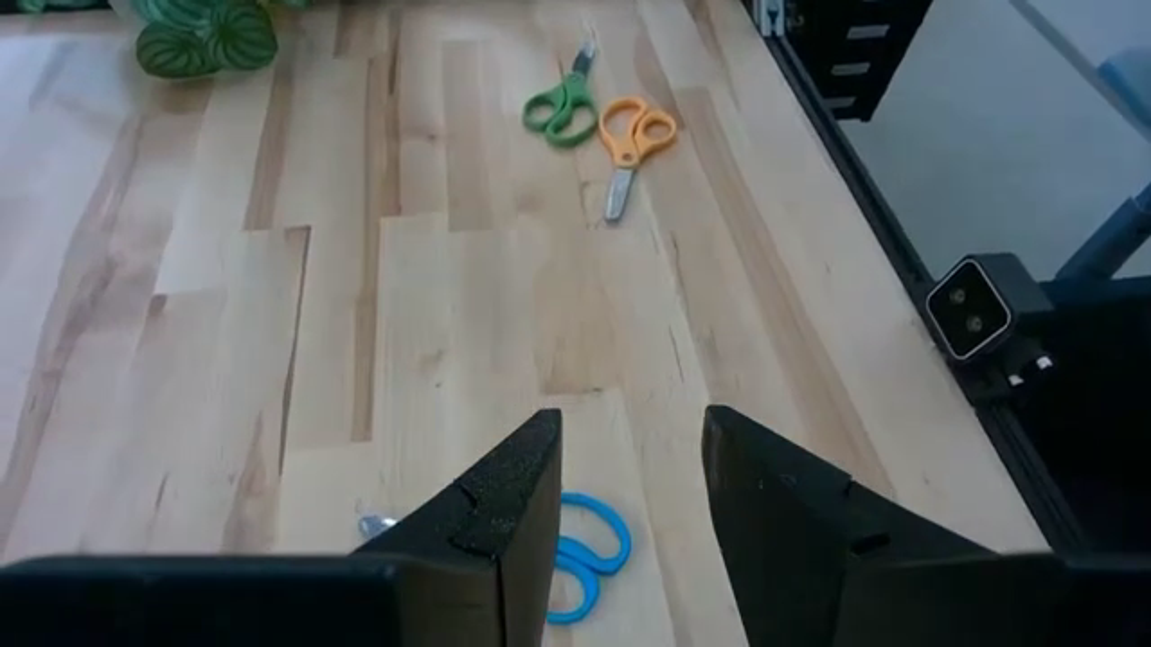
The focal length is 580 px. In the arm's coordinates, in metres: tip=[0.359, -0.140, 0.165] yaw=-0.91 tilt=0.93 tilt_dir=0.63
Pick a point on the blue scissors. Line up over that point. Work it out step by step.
Blue scissors: at (578, 559)
Spot straight below the gripper: (591, 591)
Offset right in the image: about -0.006 m
Offset up in the image: about 0.014 m
Image right, in the arm's axes = (cos(yaw), sin(yaw)) = (cos(-0.91), sin(-0.91)) = (0.614, -0.790)
Image up, in the arm's axes = (-sin(yaw), cos(yaw)) = (0.790, 0.614)
Move = offset right * image right + offset up * image up = -0.006 * (0.614, -0.790) + 0.014 * (0.790, 0.614) = (0.007, 0.013) m
New position = tip + move = (0.359, -0.140) + (0.007, 0.013) = (0.366, -0.127) m
Length of the move = sqrt(0.007^2 + 0.013^2) = 0.015 m
Already lined up (within 0.02 m)? 0.015 < 0.02, so yes
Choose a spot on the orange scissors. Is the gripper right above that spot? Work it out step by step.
Orange scissors: at (633, 144)
Spot straight below the gripper: (591, 591)
Offset right in the image: about 0.033 m
Offset up in the image: about 0.292 m
Image right, in the arm's axes = (cos(yaw), sin(yaw)) = (cos(-0.91), sin(-0.91)) = (0.614, -0.790)
Image up, in the arm's axes = (-sin(yaw), cos(yaw)) = (0.790, 0.614)
Move = offset right * image right + offset up * image up = 0.033 * (0.614, -0.790) + 0.292 * (0.790, 0.614) = (0.251, 0.153) m
New position = tip + move = (0.359, -0.140) + (0.251, 0.153) = (0.610, 0.013) m
Length of the move = sqrt(0.251^2 + 0.153^2) = 0.294 m
Lined up (within 0.02 m)? 0.294 >= 0.02, so no
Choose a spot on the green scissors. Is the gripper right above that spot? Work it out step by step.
Green scissors: at (569, 97)
Spot straight below the gripper: (591, 591)
Offset right in the image: about -0.014 m
Offset up in the image: about 0.342 m
Image right, in the arm's axes = (cos(yaw), sin(yaw)) = (cos(-0.91), sin(-0.91)) = (0.614, -0.790)
Image up, in the arm's axes = (-sin(yaw), cos(yaw)) = (0.790, 0.614)
Move = offset right * image right + offset up * image up = -0.014 * (0.614, -0.790) + 0.342 * (0.790, 0.614) = (0.262, 0.221) m
New position = tip + move = (0.359, -0.140) + (0.262, 0.221) = (0.621, 0.081) m
Length of the move = sqrt(0.262^2 + 0.221^2) = 0.343 m
Lined up (within 0.02 m)? 0.343 >= 0.02, so no
